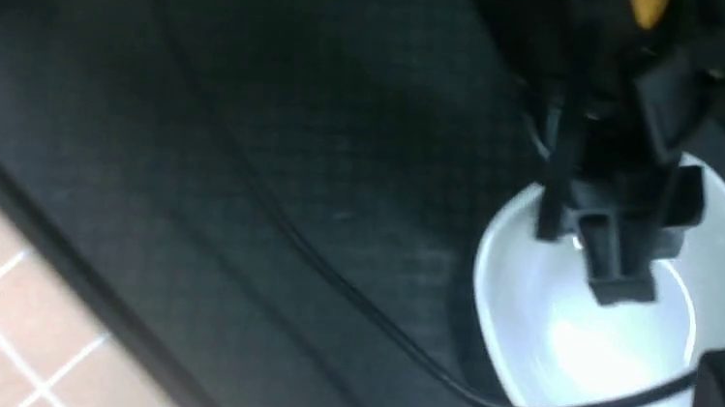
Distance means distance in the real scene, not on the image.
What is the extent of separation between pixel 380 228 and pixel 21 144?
0.508ft

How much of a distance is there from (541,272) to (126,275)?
17.5 centimetres

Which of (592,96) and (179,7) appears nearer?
(592,96)

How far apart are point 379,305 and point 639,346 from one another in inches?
4.50

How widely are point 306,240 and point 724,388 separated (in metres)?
0.29

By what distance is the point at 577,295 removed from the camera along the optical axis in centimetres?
37.7

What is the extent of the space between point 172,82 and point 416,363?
0.532ft

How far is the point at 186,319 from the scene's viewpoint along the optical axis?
376mm

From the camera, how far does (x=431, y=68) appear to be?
1.315 ft

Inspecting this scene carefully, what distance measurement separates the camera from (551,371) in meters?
0.37

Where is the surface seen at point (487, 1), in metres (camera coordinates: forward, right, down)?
(0.235, 0.034, -0.055)

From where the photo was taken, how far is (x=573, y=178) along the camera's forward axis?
28.3 cm

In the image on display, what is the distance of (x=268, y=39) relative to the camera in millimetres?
401

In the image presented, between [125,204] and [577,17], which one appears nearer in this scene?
[577,17]

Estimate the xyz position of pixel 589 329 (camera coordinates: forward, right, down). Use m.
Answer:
(0.375, 0.099, 0.055)

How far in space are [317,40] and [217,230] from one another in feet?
0.32

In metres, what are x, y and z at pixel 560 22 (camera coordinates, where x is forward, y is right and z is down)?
(0.230, 0.053, -0.049)

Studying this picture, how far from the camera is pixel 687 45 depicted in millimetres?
241

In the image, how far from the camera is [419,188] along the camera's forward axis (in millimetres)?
388

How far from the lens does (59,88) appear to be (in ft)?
1.29

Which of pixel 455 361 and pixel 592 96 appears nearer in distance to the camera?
pixel 592 96
